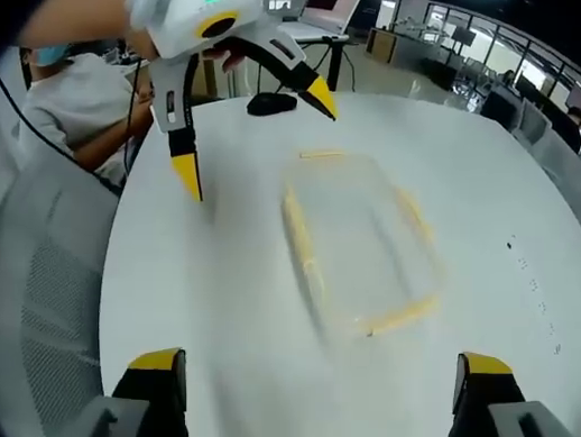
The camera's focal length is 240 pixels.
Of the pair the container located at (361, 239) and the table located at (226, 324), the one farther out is the container.
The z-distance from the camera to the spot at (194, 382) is 16.7 centimeters.
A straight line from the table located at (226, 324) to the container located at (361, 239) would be 17.7 centimeters long.
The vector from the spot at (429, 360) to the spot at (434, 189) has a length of 26.8 centimeters.
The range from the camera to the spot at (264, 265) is 24.6 centimeters.
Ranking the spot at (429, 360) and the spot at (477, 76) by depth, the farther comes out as the spot at (477, 76).
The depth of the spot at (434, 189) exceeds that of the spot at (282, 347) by 14.1 centimeters.
